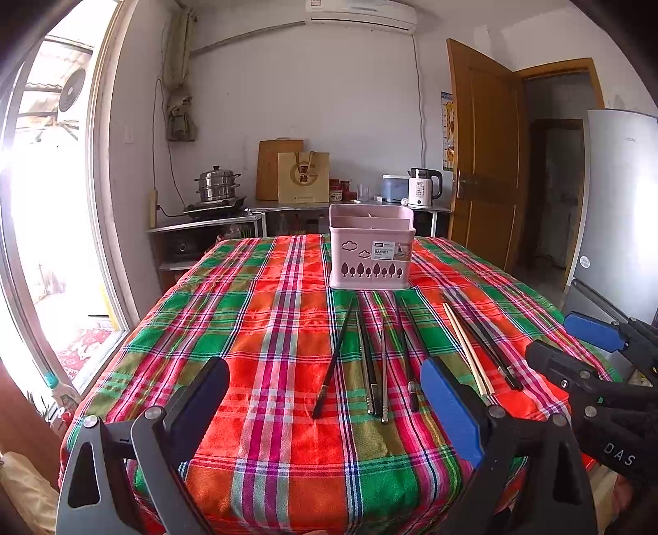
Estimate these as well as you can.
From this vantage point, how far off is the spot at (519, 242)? 159.9 centimetres
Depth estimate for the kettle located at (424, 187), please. 129.4 centimetres
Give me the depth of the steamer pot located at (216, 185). 132.7 centimetres
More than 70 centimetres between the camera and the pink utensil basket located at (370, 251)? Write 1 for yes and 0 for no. 0
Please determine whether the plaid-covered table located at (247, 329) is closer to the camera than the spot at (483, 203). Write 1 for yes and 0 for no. 1
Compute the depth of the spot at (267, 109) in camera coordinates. 141.9 centimetres
